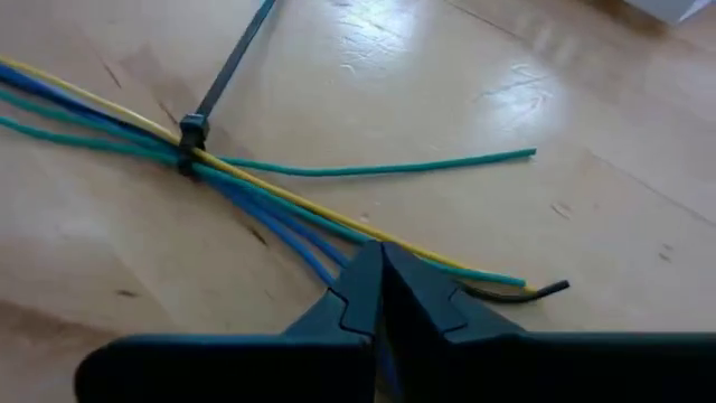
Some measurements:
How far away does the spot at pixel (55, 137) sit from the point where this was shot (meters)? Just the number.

0.127

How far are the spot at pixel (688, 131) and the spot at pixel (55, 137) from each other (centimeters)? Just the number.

24.0

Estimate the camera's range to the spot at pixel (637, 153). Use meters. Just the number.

0.137

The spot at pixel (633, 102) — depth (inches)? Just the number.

5.9

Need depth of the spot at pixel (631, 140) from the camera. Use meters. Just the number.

0.140

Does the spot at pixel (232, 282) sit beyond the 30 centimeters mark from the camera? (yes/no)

no

